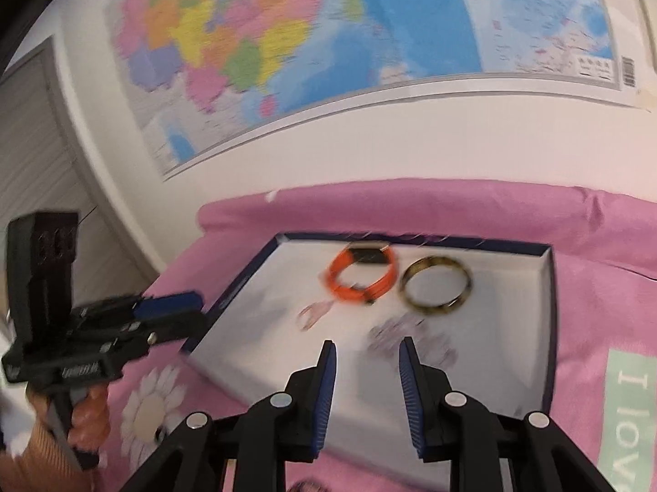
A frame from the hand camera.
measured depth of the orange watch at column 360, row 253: 0.271 metres
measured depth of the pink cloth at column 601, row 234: 0.205 metres
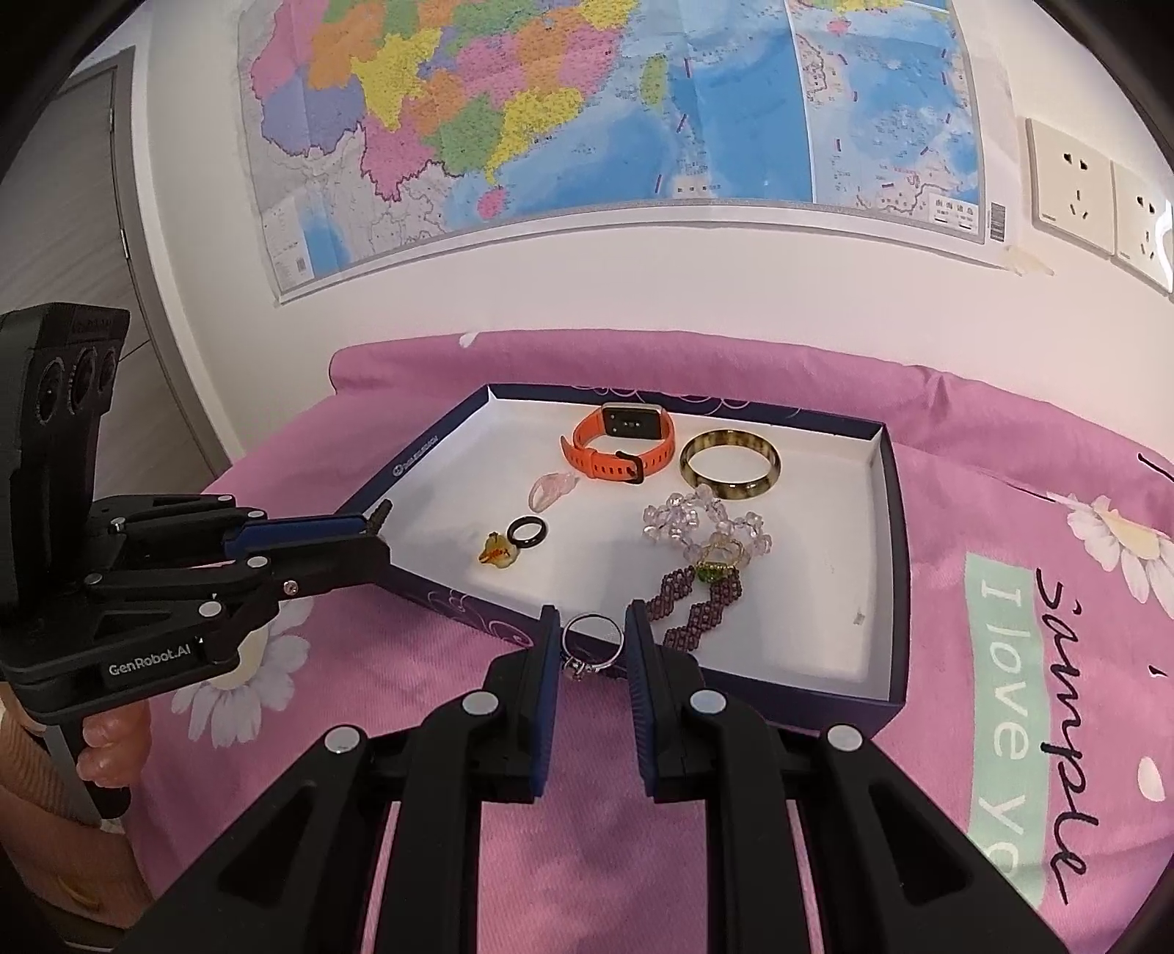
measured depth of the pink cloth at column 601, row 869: 0.116 metres
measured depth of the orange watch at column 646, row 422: 0.295 metres
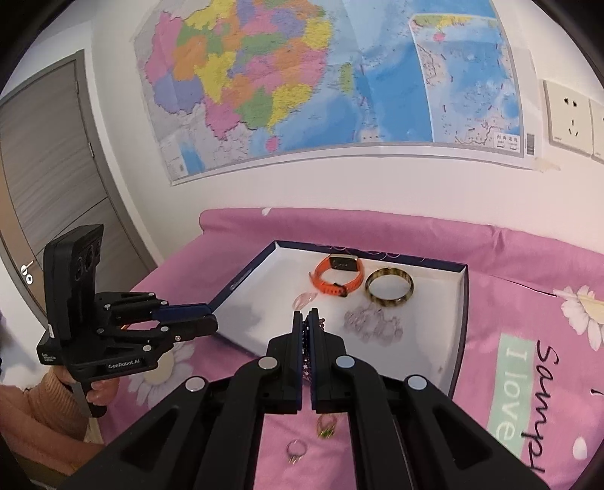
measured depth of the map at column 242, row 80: 0.324 metres
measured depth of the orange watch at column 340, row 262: 0.319 metres
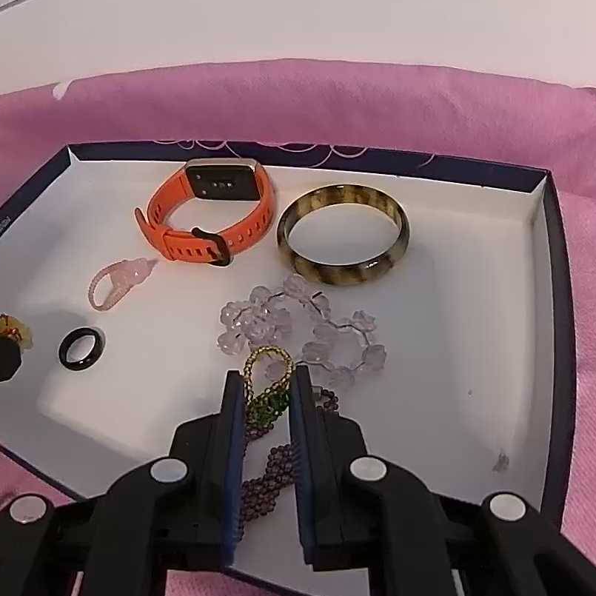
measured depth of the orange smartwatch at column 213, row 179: 0.242 metres
